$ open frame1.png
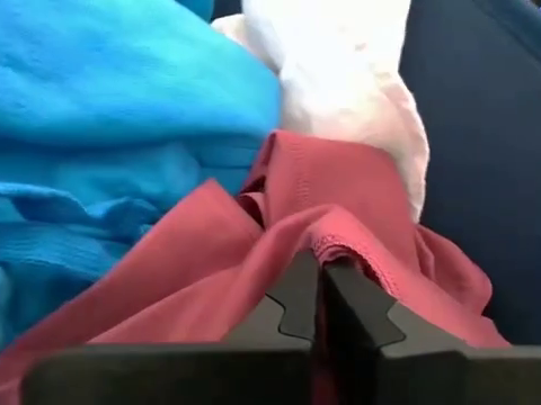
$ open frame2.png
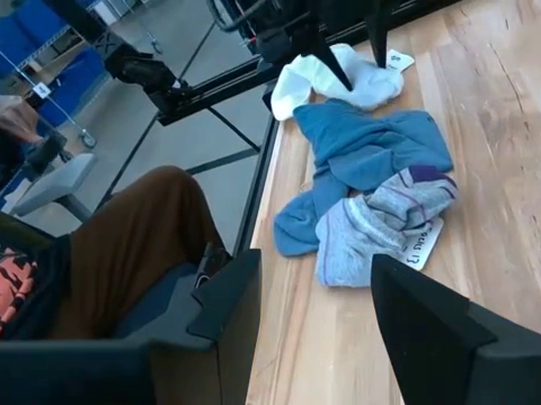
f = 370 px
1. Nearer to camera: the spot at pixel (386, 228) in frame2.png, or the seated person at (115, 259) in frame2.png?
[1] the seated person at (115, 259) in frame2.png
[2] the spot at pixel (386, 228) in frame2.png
[2]
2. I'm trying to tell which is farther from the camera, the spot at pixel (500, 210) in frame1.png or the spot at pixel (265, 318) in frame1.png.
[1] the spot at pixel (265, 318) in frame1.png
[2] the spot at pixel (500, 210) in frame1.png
[2]
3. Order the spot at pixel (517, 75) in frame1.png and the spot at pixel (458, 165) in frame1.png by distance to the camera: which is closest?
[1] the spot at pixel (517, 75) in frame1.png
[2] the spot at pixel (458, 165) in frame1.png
[1]
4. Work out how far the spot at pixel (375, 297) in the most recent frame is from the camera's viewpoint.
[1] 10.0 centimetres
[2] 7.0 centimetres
[1]
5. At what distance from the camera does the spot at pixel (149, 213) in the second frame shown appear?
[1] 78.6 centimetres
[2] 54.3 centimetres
[1]
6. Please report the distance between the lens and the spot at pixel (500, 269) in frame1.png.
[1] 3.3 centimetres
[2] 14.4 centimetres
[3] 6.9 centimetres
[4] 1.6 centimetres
[2]
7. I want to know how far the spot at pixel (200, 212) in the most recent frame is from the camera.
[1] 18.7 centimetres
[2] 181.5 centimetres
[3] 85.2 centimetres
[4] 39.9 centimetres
[3]
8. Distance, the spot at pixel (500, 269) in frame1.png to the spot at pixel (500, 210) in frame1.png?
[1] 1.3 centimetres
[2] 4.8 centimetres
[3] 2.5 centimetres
[3]
